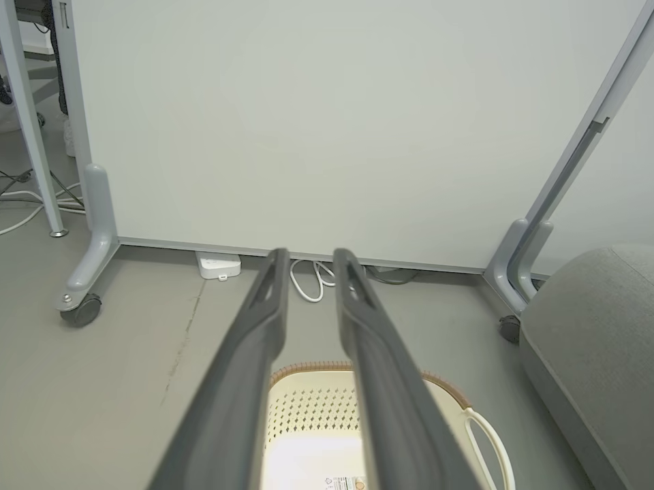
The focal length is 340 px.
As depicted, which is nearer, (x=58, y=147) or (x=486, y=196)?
(x=486, y=196)

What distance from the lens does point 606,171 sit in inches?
29.81

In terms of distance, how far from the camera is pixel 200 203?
690 millimetres

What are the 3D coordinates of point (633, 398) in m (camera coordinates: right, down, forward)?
(0.416, 0.209, 0.442)

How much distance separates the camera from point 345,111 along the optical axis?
614 millimetres

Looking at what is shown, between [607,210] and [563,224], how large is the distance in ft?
0.370

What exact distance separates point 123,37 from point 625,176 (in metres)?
1.079

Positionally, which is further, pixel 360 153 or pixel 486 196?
pixel 486 196

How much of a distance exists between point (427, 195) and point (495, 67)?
0.899 ft

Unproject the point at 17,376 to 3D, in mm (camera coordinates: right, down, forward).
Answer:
(-496, 212, 508)

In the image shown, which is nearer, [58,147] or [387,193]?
[387,193]

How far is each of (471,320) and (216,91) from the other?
769 mm

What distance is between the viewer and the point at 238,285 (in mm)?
777

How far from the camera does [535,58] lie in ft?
1.953

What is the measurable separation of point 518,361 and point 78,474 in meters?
0.834

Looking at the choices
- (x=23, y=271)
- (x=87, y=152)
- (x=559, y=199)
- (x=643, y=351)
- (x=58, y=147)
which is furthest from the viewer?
(x=58, y=147)

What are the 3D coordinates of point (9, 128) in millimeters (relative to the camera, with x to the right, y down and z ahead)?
(-1180, -434, 1155)

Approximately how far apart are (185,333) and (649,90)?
105.8 centimetres

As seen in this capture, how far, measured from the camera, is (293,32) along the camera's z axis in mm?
528

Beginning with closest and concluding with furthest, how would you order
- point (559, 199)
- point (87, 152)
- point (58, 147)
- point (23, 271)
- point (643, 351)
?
point (643, 351), point (87, 152), point (23, 271), point (559, 199), point (58, 147)

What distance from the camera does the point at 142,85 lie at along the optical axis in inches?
21.54

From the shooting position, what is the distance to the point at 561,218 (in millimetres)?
829

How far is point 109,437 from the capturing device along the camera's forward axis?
47.1 cm
